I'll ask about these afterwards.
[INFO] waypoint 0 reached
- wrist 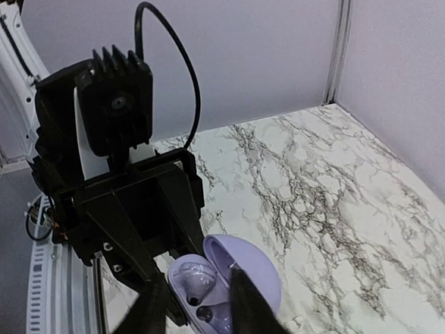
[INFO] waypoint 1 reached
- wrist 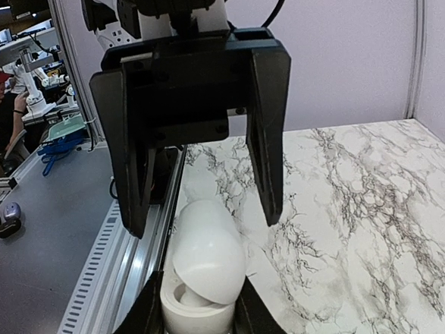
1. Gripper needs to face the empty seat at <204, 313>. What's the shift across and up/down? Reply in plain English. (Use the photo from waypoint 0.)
Shift it 0.1 inches to the right and 0.5 inches down.
